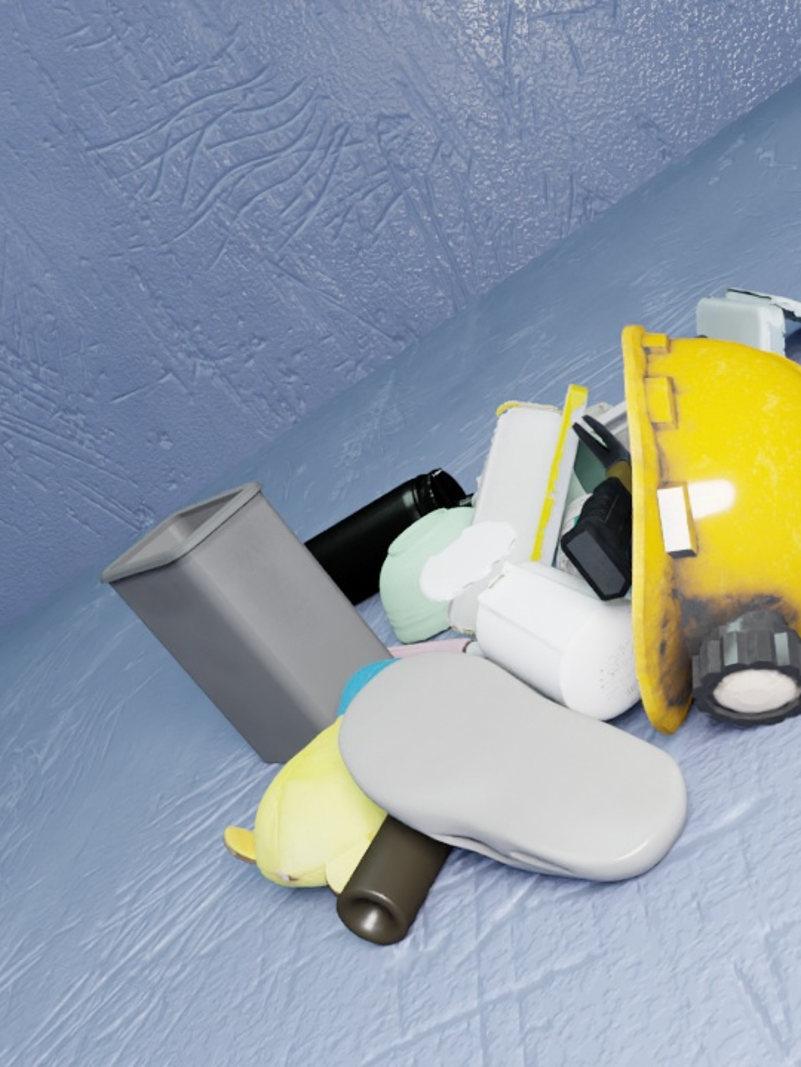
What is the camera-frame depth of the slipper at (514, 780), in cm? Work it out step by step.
Opposite edges: (356, 694), (666, 852)
Actual span across the line of sight ≈ 20.4 cm
Span in pixels = √((666 - 356)² + (852 - 694)²) = 348 px
Focal length ≈ 1360 px
Depth = focal length · actual span / span in pixels = 1360 · 20.4 / 348 = 79.7 cm
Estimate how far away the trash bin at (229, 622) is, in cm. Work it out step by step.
Opposite edges: (162, 522), (334, 720)
Actual span across the line of sight ≈ 22.0 cm
Span in pixels = √((334 - 162)² + (720 - 522)²) = 262 px
Depth = focal length · actual span / span in pixels = 1360 · 22.0 / 262 = 114.2 cm
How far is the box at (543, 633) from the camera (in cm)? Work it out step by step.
Opposite edges: (429, 560), (639, 697)
Actual span across the line of sight ≈ 15.8 cm
Span in pixels = √((639 - 429)² + (697 - 560)²) = 251 px
Depth = focal length · actual span / span in pixels = 1360 · 15.8 / 251 = 85.6 cm
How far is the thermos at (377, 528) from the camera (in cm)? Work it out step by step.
Opposite edges: (330, 577), (454, 478)
Actual span across the line of sight ≈ 16.7 cm
Span in pixels = √((454 - 330)² + (577 - 478)²) = 159 px
Depth = focal length · actual span / span in pixels = 1360 · 16.7 / 159 = 142.8 cm
